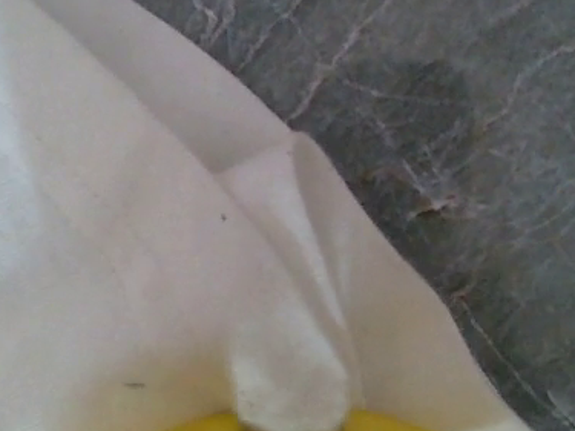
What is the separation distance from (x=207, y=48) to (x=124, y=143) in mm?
19

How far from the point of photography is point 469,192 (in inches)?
3.52

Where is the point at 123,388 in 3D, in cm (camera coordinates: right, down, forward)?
(-2.5, 2.6, 9.2)

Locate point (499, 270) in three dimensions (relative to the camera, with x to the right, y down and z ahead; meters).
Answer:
(0.032, 0.008, 0.090)

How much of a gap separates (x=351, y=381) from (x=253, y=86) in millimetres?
46

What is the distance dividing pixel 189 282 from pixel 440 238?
0.125 feet

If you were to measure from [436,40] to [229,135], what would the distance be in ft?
0.11

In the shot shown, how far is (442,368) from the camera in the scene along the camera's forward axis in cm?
8.9

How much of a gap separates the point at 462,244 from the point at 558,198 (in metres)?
0.01

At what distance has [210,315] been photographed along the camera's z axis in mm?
87

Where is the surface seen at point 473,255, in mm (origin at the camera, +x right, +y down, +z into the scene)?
(28, 6, 90)

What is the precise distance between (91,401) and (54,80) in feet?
0.16

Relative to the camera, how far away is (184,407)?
3.54 inches

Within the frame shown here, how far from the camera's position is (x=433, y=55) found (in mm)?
88

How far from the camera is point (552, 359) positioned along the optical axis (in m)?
0.09

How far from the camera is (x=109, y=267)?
0.296ft

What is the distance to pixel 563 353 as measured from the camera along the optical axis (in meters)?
0.09

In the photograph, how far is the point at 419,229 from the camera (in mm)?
91
